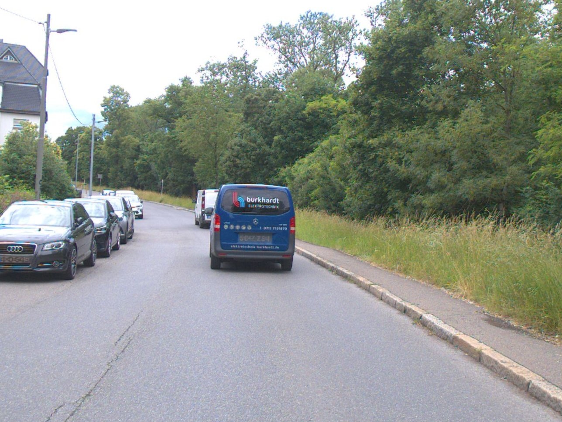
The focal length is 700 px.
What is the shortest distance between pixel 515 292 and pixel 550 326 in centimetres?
108

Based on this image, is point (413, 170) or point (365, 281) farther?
point (413, 170)

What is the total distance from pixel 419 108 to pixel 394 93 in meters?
4.23

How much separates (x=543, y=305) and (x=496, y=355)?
2331mm

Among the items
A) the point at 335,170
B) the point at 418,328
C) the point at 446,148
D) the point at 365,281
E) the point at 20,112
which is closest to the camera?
the point at 418,328

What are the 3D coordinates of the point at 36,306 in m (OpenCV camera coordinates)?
(-3.51, 1.31, 10.27)

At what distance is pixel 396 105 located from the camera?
1045 inches

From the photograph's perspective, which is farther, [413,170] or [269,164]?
[269,164]

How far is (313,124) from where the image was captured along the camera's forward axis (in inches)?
2276

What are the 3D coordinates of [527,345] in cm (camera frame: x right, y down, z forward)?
(264, 137, 747)

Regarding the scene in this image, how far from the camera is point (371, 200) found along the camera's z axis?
27967mm

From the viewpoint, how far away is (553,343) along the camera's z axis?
7.80m

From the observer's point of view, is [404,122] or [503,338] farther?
[404,122]

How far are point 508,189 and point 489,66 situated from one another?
7.55 m

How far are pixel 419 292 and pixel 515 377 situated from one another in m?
5.44

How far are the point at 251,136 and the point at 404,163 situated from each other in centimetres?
3881

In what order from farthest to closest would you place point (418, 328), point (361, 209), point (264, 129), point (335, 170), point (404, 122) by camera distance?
1. point (264, 129)
2. point (335, 170)
3. point (361, 209)
4. point (404, 122)
5. point (418, 328)

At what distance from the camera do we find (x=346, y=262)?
59.0 feet

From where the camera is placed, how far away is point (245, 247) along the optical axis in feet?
48.6

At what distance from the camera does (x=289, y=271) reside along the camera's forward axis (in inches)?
615

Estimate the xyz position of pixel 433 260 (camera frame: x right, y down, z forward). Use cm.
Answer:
(311, 96, 1430)

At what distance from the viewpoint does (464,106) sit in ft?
80.4

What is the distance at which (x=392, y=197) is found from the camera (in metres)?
26.2
